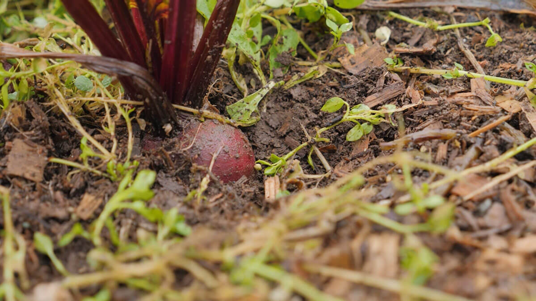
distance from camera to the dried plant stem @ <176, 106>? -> 406 millimetres
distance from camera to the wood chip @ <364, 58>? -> 478 millimetres
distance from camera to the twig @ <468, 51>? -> 473 millimetres
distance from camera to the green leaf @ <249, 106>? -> 451 millimetres
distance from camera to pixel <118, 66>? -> 362 millimetres
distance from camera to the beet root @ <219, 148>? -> 408 millimetres
